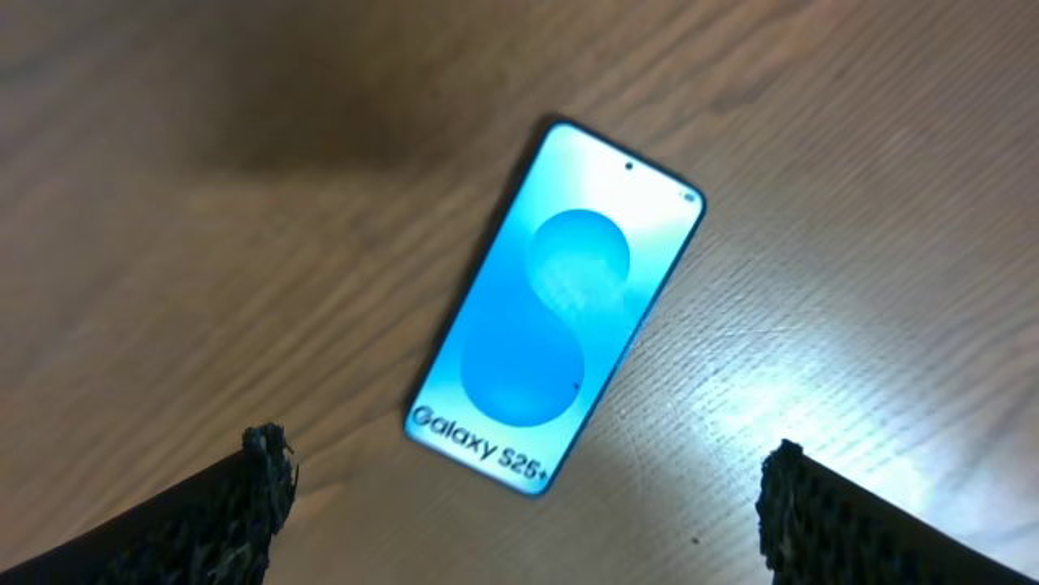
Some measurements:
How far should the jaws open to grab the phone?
7.3 cm, roughly.
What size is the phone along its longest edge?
Roughly 15.2 cm.
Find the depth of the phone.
Depth: 21.7 cm.
